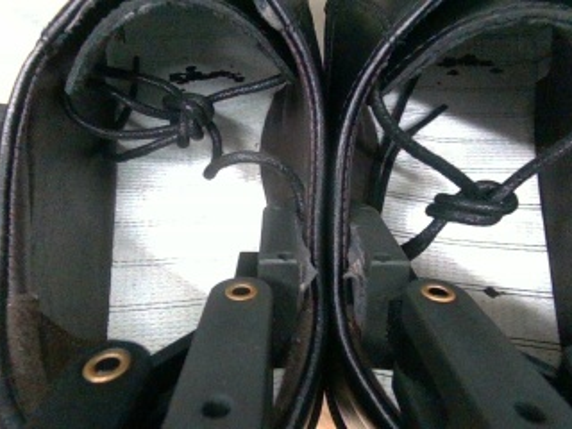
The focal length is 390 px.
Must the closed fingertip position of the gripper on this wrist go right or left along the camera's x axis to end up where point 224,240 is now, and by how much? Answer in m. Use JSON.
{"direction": "left", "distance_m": 0.039}

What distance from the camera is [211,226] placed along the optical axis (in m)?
0.209

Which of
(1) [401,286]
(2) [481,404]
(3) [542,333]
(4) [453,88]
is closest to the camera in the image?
(2) [481,404]

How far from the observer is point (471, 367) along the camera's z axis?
0.181 ft

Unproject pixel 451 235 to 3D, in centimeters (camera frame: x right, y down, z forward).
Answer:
(8.2, 1.0, 19.4)

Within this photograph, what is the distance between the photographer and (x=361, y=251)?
0.269ft

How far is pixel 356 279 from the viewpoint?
0.272ft

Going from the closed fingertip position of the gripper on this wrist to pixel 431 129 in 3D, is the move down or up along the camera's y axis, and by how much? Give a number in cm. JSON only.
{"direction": "up", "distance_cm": 5.1}

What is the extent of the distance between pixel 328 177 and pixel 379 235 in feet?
0.058

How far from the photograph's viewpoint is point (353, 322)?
8.2 cm

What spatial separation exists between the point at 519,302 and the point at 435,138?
0.089 meters

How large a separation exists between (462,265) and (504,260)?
2.2 centimetres

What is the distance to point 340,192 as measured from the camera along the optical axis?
0.295ft

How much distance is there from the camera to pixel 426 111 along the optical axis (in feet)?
0.684

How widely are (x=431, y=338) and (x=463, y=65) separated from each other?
0.197m

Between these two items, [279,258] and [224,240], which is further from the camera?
[224,240]

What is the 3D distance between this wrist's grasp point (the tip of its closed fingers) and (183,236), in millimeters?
114

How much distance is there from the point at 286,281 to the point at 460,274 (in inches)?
5.41

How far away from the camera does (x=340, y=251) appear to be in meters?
0.087

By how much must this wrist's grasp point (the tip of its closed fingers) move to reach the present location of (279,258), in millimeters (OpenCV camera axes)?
(-8, 3, -32)

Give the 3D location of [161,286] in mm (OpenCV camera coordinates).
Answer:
(-64, 38, 200)

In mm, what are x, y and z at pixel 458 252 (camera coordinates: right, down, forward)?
(84, 19, 191)

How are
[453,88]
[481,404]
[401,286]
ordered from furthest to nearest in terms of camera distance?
1. [453,88]
2. [401,286]
3. [481,404]

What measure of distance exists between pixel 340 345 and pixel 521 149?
0.177 metres

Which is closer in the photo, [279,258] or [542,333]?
[279,258]

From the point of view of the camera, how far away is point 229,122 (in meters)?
0.213

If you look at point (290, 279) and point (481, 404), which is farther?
point (290, 279)
